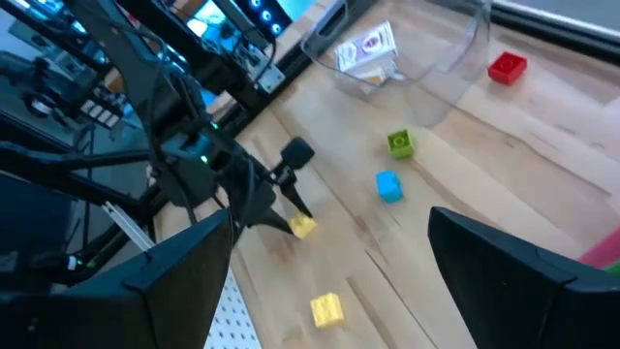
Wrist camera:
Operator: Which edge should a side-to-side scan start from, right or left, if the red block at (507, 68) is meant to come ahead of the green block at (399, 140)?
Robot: right
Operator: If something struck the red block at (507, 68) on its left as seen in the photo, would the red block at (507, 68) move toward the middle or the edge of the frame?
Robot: the edge
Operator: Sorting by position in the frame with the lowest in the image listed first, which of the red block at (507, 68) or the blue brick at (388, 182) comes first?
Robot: the blue brick
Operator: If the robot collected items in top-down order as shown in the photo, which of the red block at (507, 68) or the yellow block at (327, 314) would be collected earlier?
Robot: the red block
